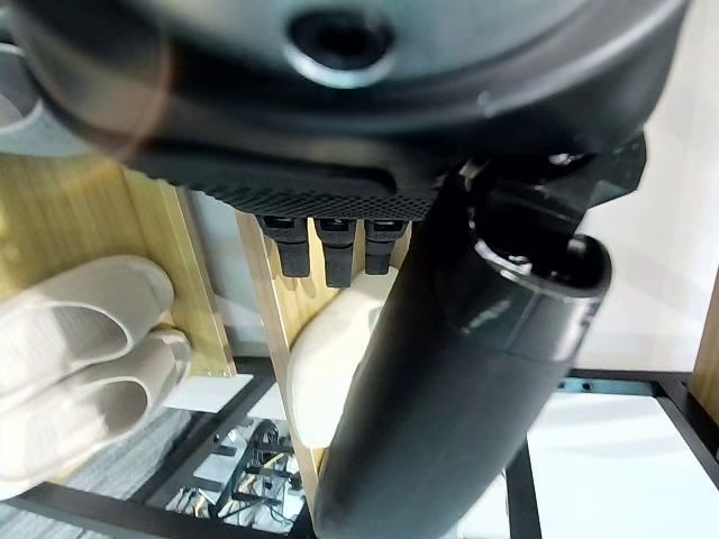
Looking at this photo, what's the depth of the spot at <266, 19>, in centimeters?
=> Approximately 4.2 cm.
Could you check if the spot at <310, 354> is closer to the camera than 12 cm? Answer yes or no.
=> No.
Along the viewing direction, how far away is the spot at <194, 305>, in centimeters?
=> That's 51.7 cm.
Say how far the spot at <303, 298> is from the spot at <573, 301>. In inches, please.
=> Roughly 7.6 in.
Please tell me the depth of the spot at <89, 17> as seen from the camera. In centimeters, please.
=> 4.0 cm, roughly.
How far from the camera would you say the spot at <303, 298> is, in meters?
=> 0.225 m or so.
